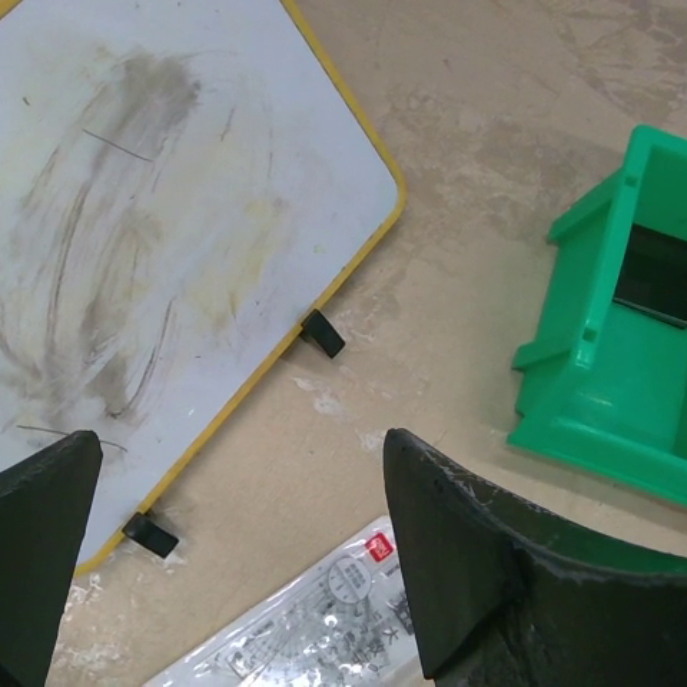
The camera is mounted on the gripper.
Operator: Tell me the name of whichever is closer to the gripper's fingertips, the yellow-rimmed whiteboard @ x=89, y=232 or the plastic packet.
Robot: yellow-rimmed whiteboard
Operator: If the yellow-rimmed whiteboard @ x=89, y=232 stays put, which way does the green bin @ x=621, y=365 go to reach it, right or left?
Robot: left
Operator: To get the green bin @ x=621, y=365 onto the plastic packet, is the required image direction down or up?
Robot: down
